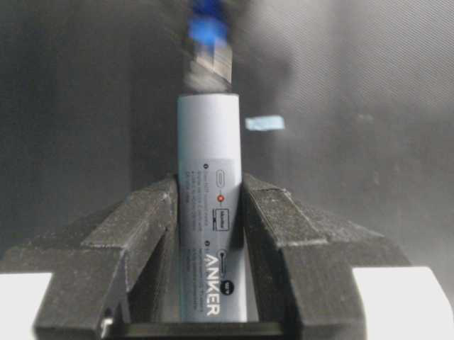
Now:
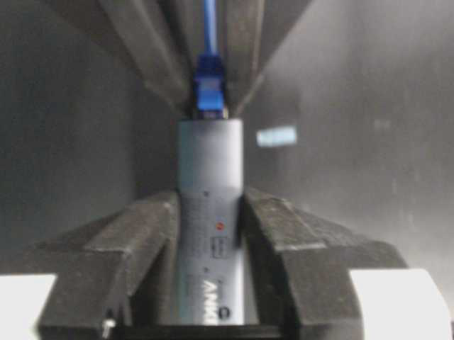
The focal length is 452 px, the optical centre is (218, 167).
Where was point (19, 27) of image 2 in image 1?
out of view
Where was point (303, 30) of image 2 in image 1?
out of view
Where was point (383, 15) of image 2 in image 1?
out of view
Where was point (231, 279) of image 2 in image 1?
[224, 177]
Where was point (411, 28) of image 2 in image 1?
out of view
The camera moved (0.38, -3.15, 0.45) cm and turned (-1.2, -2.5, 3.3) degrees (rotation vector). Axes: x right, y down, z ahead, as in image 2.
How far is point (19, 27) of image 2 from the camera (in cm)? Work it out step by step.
In image 1: out of view, so can't triangulate
Estimated depth: about 21.0 cm
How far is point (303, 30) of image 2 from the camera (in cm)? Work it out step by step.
In image 1: out of view, so can't triangulate
Estimated depth: about 21.2 cm
